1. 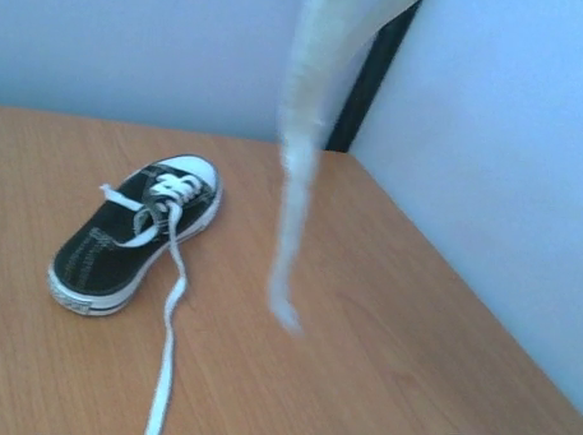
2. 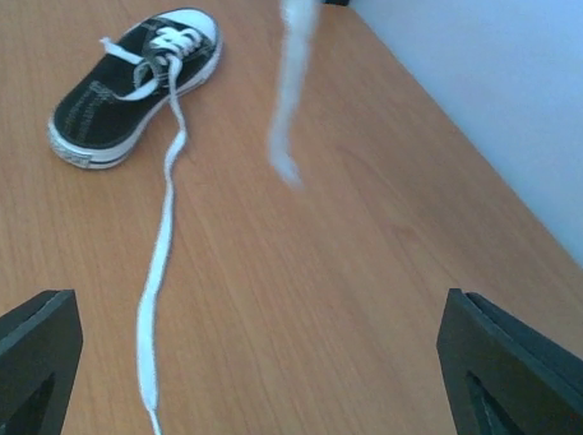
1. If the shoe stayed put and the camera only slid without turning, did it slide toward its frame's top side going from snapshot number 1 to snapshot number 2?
no
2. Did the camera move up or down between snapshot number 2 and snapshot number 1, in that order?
up
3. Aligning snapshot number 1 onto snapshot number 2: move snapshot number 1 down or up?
up
